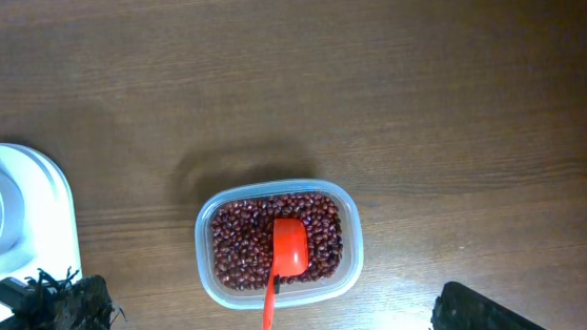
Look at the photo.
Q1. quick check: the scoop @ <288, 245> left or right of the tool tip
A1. The answer is right.

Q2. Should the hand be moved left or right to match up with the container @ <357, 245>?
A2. Right, no doubt.

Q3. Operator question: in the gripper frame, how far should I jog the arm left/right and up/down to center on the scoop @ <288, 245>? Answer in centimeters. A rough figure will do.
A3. The sideways and vertical offset from the gripper's axis to the scoop @ <288, 245> is 1 cm to the right and 13 cm down.

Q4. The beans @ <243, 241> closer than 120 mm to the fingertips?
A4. no

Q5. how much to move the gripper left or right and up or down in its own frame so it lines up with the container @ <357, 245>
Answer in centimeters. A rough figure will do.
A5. The gripper should go 8 cm to the right and 13 cm down.

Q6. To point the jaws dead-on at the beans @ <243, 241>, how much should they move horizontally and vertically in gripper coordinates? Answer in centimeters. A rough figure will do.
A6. The alignment correction needed for the beans @ <243, 241> in gripper coordinates is 4 cm to the left and 14 cm down.

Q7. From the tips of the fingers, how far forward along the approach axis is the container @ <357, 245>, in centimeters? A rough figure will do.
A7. 20 cm.

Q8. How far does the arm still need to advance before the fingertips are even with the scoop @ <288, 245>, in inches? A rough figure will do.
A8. The scoop @ <288, 245> is 8 in ahead.

